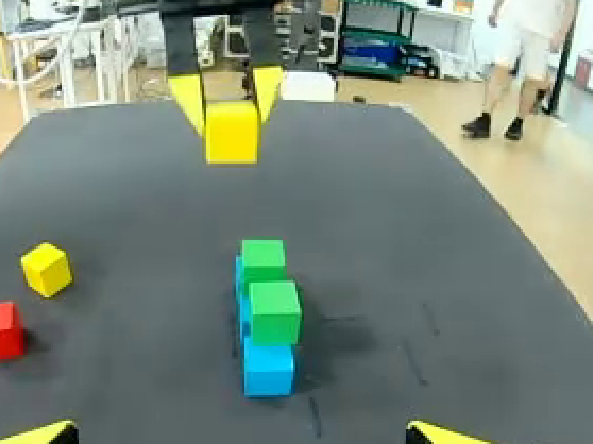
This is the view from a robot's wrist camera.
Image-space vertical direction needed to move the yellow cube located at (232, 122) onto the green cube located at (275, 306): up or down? down
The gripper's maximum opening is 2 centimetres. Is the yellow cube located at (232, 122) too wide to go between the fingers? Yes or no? yes
